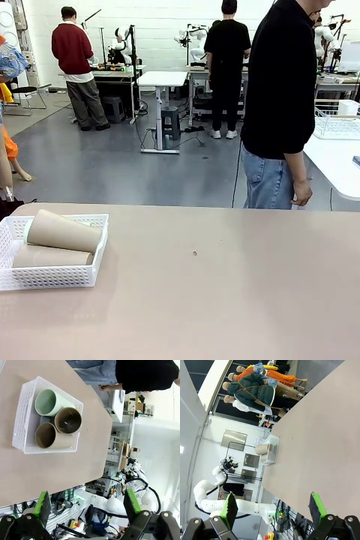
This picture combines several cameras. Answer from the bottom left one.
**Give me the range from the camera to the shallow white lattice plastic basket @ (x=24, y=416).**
Measured from the camera, the shallow white lattice plastic basket @ (x=24, y=416) is 0.34 m away.

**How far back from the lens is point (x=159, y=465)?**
In camera coordinates, point (x=159, y=465) has a depth of 4.28 m.

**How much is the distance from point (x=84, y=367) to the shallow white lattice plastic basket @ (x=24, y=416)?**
The actual distance between point (x=84, y=367) and the shallow white lattice plastic basket @ (x=24, y=416) is close to 1.15 m.

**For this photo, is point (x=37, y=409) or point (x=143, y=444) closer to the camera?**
Point (x=37, y=409) and point (x=143, y=444) differ in depth, and the closer of them is point (x=37, y=409).

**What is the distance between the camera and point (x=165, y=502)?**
The distance between the camera and point (x=165, y=502) comes out to 3.73 m.

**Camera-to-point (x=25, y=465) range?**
From the lens, point (x=25, y=465) is about 0.42 m away.

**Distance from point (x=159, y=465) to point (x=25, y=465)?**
The estimated distance from point (x=159, y=465) to point (x=25, y=465) is 4.69 m.

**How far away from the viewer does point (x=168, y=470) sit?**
The camera is separated from point (x=168, y=470) by 4.09 m.

